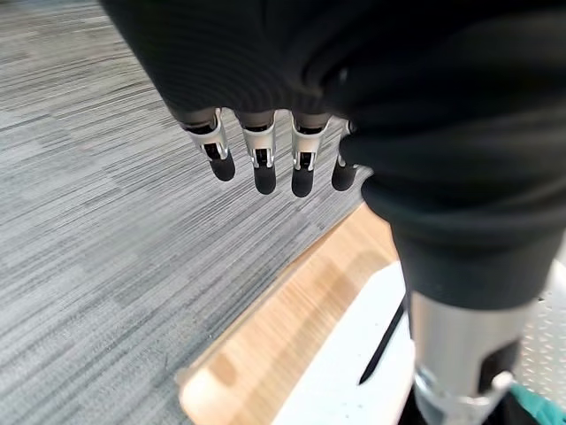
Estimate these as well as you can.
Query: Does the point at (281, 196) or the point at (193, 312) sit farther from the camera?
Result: The point at (281, 196)
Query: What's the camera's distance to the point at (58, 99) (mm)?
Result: Approx. 627 mm
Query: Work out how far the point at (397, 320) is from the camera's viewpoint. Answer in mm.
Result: Approx. 172 mm
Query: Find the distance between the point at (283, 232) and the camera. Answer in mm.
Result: Approx. 716 mm
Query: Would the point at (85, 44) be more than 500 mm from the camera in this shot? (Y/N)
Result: Y
